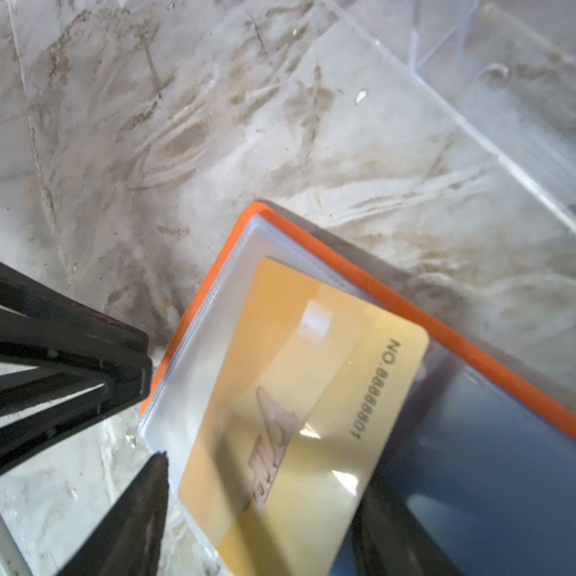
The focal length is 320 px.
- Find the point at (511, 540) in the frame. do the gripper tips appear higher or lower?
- higher
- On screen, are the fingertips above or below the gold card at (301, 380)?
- below
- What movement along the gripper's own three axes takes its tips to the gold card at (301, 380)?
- right 0 inches, up 1 inch, forward 0 inches
